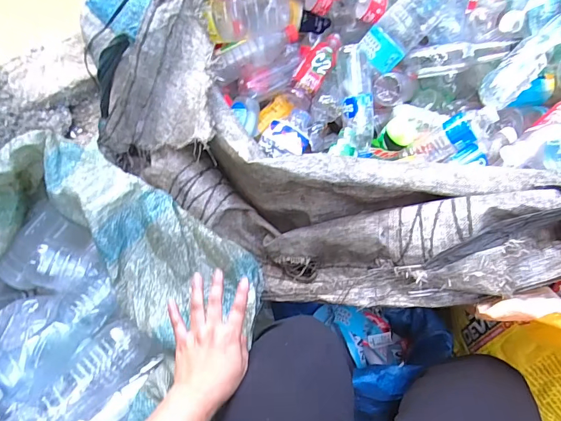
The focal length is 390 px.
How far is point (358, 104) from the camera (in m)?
0.745
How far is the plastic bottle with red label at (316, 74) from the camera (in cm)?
77.6
